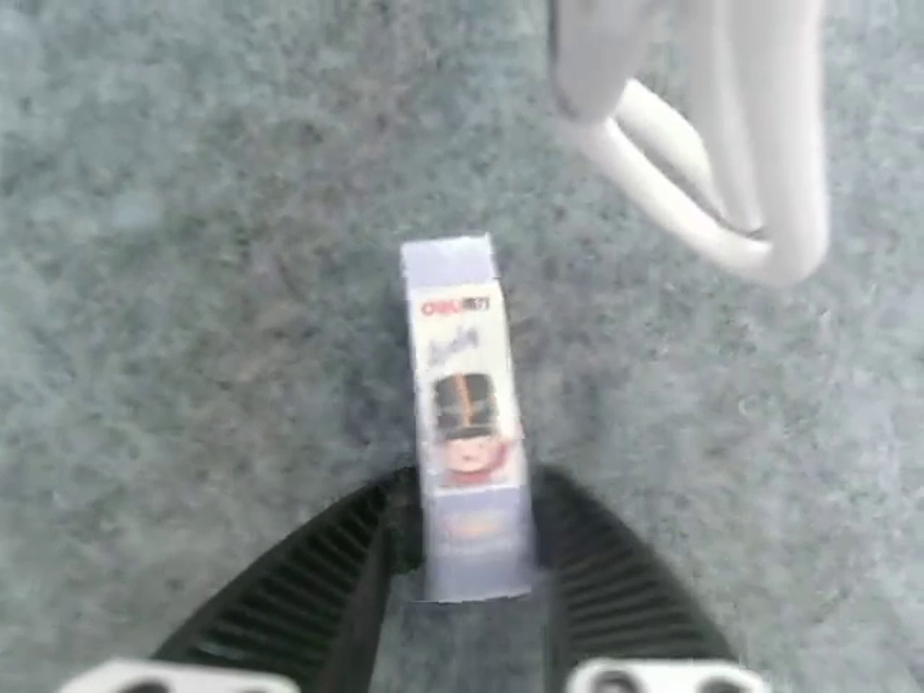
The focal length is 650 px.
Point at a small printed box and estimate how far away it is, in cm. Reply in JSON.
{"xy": [469, 432], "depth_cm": 11.5}
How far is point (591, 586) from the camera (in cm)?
9.4
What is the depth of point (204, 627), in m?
0.09
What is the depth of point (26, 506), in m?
0.12
